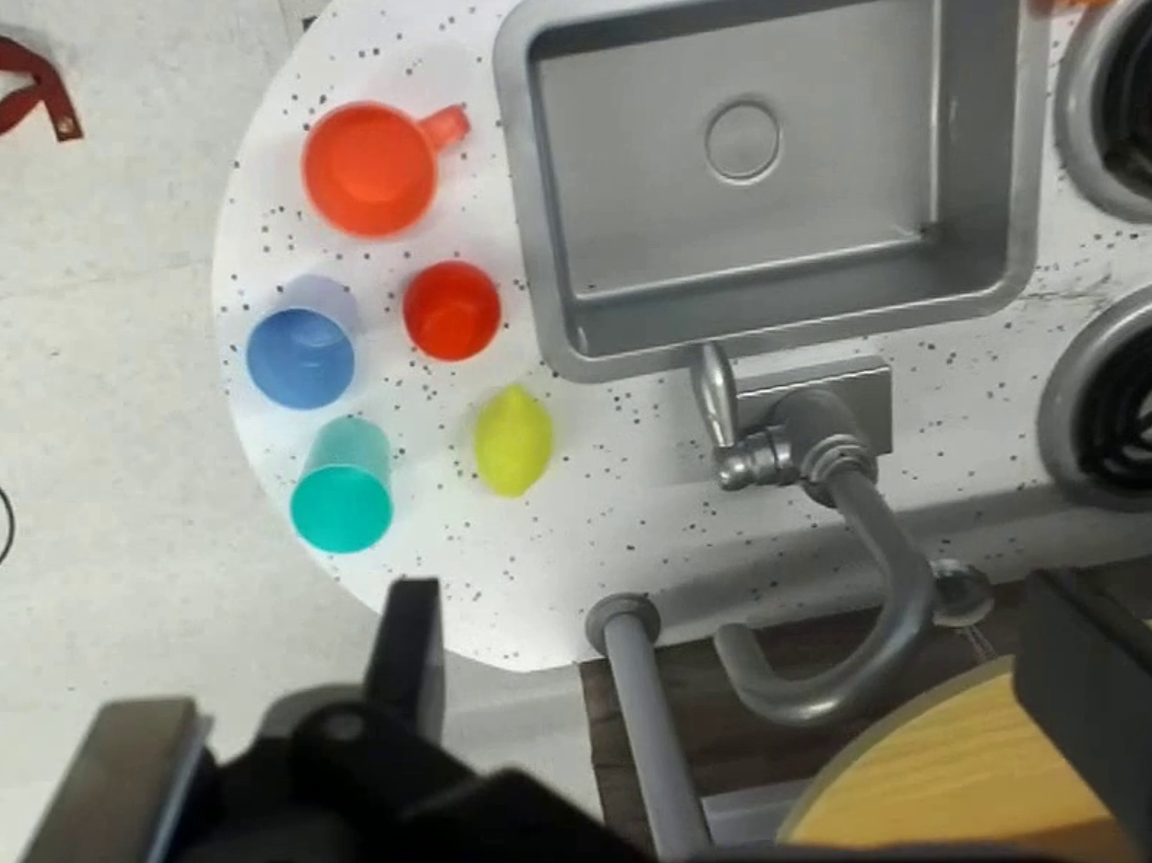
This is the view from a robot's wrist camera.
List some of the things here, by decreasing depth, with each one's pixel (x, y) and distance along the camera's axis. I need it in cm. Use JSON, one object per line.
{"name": "yellow lemon", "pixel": [513, 430], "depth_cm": 51.8}
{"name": "metal faucet", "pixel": [814, 435], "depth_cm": 50.0}
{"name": "red cup", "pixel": [452, 310], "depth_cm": 49.0}
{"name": "teal cup", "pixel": [342, 501], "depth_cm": 48.9}
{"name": "blue cup", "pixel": [302, 355], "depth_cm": 45.9}
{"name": "red cup", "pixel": [371, 170], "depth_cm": 45.3}

